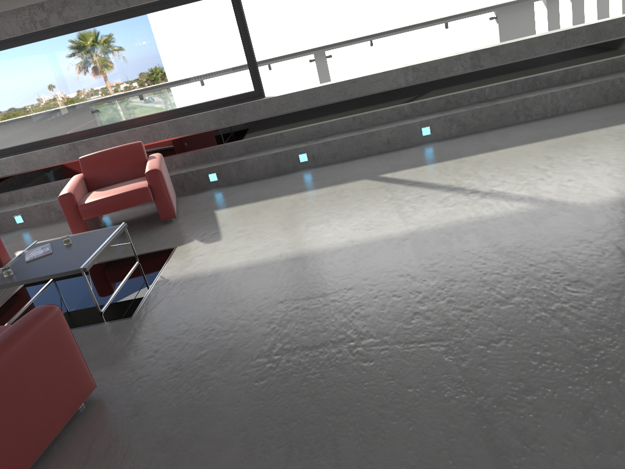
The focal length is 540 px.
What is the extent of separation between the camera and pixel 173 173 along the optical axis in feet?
24.6

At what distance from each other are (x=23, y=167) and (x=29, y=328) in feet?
18.6

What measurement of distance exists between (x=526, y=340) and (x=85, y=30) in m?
6.85

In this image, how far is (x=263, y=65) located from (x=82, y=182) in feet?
13.7

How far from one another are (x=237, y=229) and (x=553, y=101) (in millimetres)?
4395

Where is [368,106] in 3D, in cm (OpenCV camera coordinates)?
(76, -174, 737)

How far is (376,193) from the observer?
5.73 metres

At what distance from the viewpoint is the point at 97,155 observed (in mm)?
6802

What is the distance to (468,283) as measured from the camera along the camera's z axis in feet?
12.0

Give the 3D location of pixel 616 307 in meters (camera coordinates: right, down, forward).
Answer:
(1.71, 0.41, 3.05)

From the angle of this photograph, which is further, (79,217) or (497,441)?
(79,217)

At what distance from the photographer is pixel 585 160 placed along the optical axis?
5.25m

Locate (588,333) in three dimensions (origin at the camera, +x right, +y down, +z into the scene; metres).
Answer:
(1.48, 0.53, 2.90)

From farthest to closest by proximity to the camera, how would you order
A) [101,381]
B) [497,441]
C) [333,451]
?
[101,381] → [333,451] → [497,441]

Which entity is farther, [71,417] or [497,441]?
[71,417]

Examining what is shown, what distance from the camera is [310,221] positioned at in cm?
539

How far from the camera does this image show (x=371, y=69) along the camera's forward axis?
31.3 feet

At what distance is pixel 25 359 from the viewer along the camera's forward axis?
288 cm

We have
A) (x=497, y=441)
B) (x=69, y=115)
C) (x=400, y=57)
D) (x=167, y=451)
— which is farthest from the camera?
(x=400, y=57)

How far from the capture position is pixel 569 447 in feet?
7.41

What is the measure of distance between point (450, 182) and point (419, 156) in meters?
1.19

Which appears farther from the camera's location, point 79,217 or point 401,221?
point 79,217

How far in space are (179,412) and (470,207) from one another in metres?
3.06
